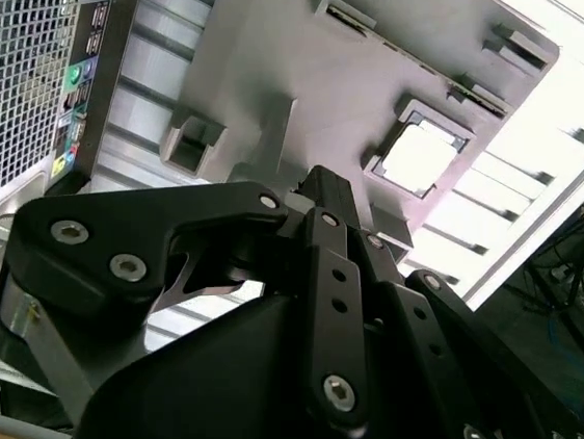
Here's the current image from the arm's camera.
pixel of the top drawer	not found
the cpu seen at (421, 155) depth from viewpoint	296 millimetres
